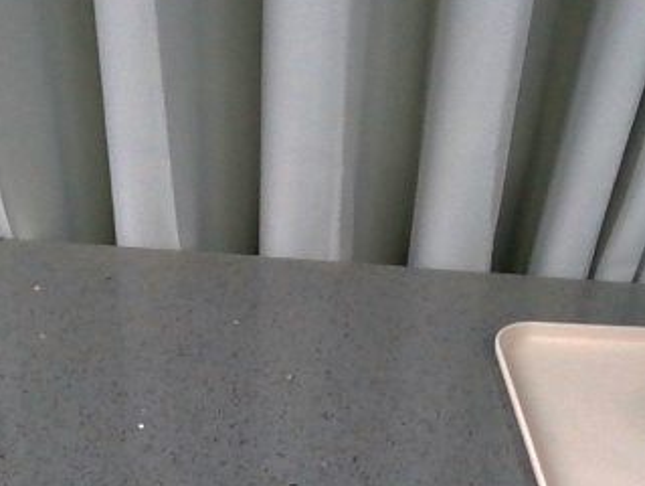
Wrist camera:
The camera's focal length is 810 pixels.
Question: Measure the straight-line distance from the surface at <561, 140> to the plate at pixel <601, 430>. A rough figure will do.
Answer: From the surface at <561, 140> to the plate at pixel <601, 430> it is 26 cm.

Question: What distance separates the surface at <595, 203> from the camera? A rough figure will do.
Answer: Looking through the camera, the surface at <595, 203> is about 67 cm away.

Question: Which sits closer to the camera, the surface at <29, 213> or the plate at pixel <601, 430>, in this frame?
Answer: Looking at the surface at <29, 213> and the plate at pixel <601, 430>, the camera sits closer to the plate at pixel <601, 430>.

Question: What's the camera's distance to the surface at <571, 112>? A rough figure will do.
Answer: From the lens, the surface at <571, 112> is about 65 cm away.

Question: Tell me the distance from the viewpoint to the surface at <561, 140>. A rough figure will do.
Answer: The distance from the camera to the surface at <561, 140> is 67 cm.

Question: How far are the surface at <29, 213> and the surface at <595, 203> from each other? A rough figure will do.
Answer: The surface at <595, 203> lies at a distance from the surface at <29, 213> of about 48 cm.

Question: Which lies at the greater depth: the surface at <486, 306> or the surface at <617, 410>?
Answer: Between the surface at <486, 306> and the surface at <617, 410>, the greater distance from the camera belongs to the surface at <486, 306>.

